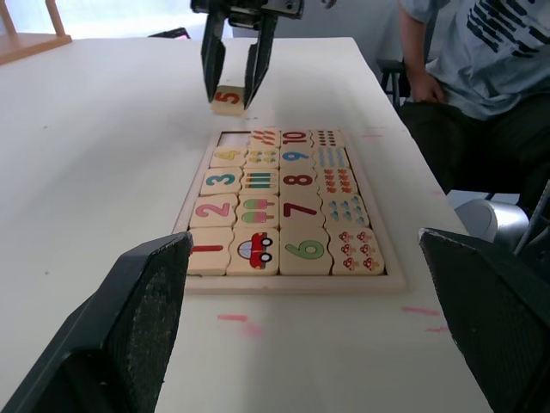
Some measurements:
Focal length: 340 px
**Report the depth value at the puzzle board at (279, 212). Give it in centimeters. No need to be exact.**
I'd say 22 cm.

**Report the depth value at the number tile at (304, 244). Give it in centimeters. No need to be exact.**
I'd say 19 cm.

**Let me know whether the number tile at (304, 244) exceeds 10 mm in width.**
yep

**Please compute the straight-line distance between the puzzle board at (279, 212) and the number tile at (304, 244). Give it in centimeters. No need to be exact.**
About 3 cm apart.

